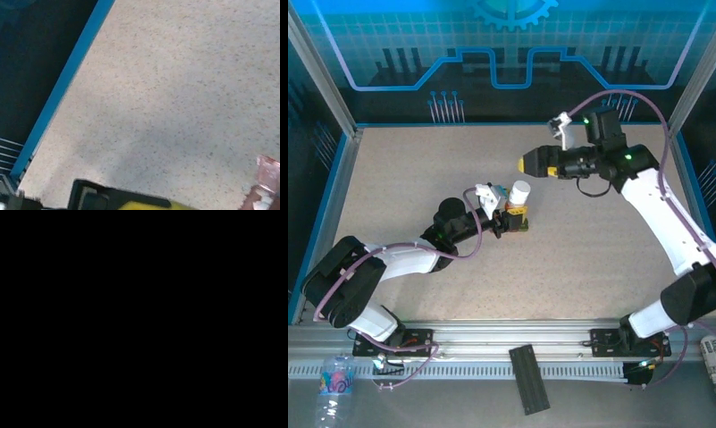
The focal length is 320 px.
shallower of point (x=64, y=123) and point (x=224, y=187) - Point (x=224, y=187).
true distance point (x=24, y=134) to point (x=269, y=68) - 0.58m.
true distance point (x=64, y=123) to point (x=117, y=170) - 0.21m.
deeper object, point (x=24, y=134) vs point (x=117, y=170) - Point (x=24, y=134).
